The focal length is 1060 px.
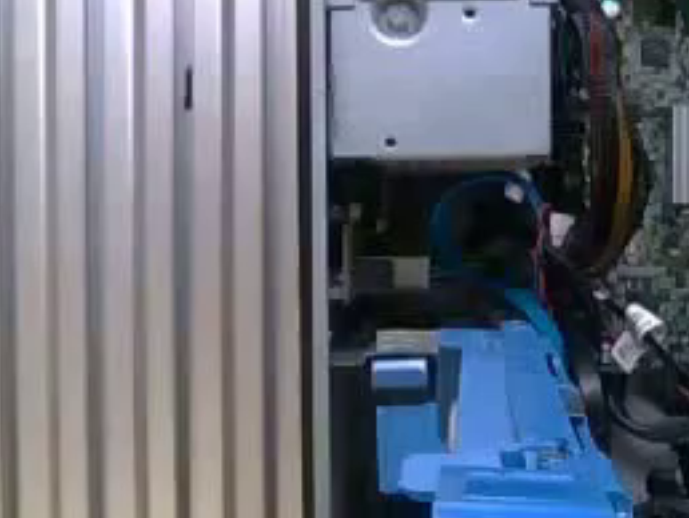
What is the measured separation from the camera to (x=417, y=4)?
0.297 meters

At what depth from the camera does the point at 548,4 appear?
0.964 ft

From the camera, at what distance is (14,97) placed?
18.76 inches

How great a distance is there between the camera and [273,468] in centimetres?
47.4

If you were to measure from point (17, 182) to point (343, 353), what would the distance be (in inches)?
8.72

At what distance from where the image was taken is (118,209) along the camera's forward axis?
0.474 meters

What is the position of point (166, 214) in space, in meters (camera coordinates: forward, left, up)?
(0.472, 0.077, 0.019)

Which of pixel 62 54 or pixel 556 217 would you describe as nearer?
pixel 556 217

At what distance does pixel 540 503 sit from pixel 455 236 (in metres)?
0.259

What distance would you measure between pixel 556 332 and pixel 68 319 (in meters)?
0.226

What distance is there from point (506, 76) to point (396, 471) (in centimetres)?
11.8

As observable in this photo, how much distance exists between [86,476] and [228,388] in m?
0.074

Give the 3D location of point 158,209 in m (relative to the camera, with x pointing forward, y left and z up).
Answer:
(0.472, 0.081, 0.022)

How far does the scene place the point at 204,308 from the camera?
0.472 m

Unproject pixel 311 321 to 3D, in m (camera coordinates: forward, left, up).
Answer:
(0.299, 0.009, -0.018)

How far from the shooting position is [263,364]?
0.470 metres

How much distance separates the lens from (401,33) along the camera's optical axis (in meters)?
0.298

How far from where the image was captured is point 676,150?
42.5 centimetres

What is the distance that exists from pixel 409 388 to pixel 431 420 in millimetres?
12
